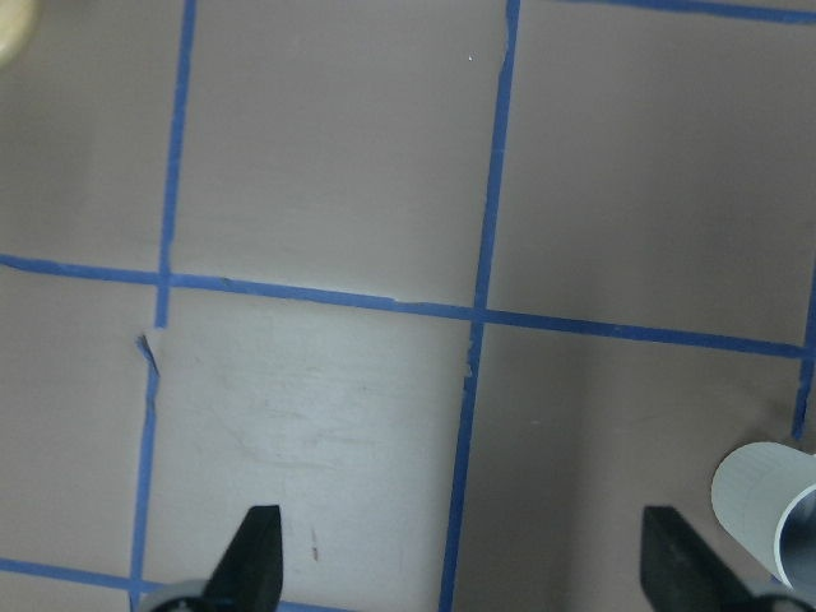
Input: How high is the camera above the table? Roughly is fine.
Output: 18 in
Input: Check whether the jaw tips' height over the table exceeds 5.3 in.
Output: Yep
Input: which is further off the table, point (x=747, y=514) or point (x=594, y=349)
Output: Point (x=747, y=514)
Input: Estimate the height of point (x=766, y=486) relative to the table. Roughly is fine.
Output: 3 in
